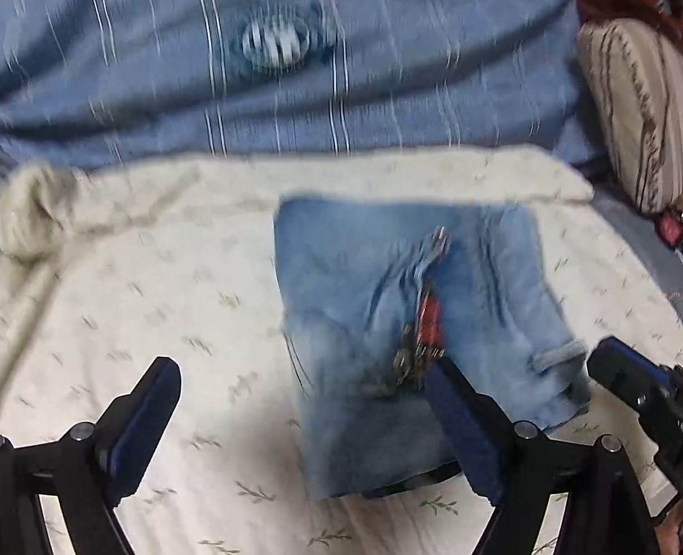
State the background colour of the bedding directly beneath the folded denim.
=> Cream or off-white
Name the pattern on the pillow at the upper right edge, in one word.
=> Striped
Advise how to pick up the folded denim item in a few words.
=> Pinch a thick fold and lift gently
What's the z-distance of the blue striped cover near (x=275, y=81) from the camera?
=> About 38 cm
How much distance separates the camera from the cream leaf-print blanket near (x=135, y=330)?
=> About 25 cm
